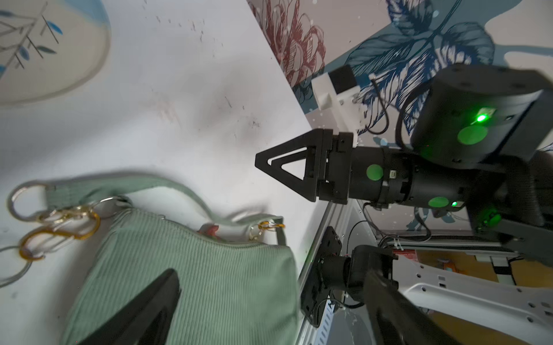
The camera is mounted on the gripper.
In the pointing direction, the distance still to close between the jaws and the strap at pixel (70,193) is 9.7 cm.
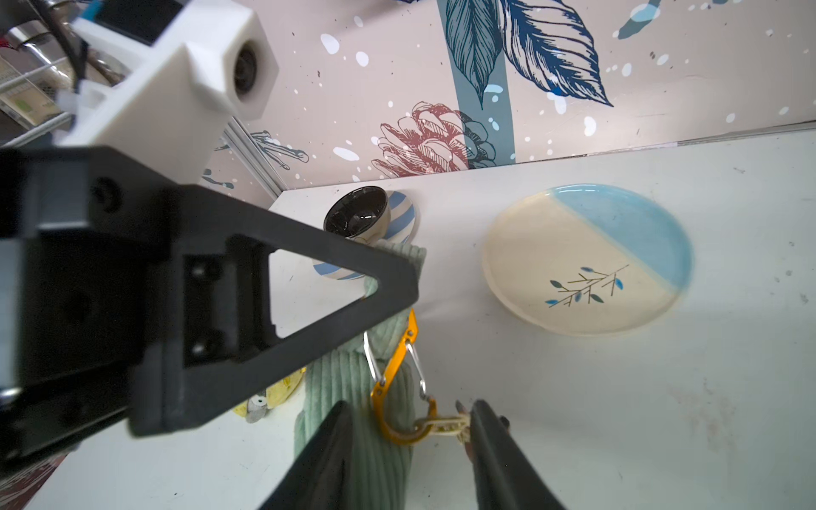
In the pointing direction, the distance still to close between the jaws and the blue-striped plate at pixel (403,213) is 41.6 cm.
